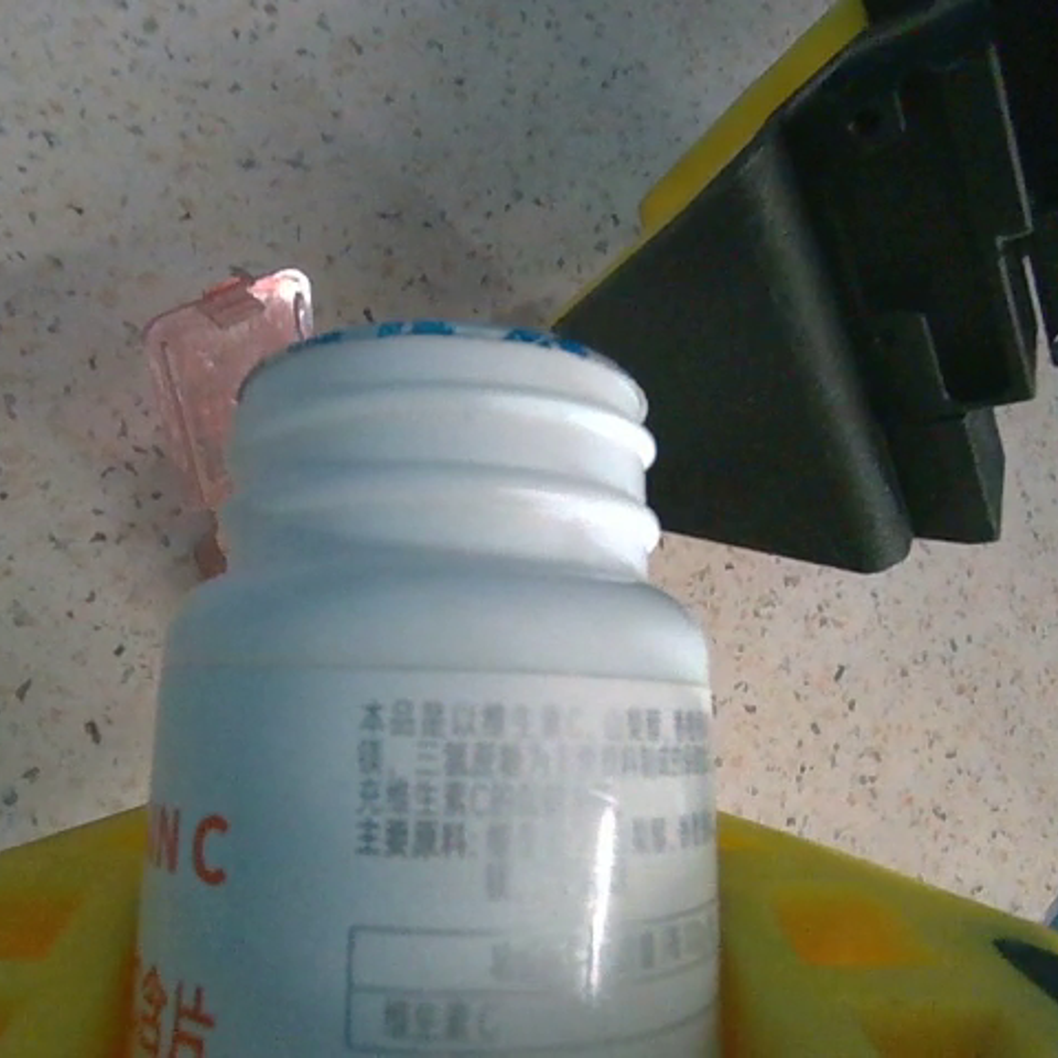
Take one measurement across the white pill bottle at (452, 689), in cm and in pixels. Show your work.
Physical size ≈ 4.3 cm
Edge pixels: (162, 689), (706, 689)
Size in the image = 706 − 162 = 544 px
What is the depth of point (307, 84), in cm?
19.7
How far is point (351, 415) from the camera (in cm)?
6.4
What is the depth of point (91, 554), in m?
0.161
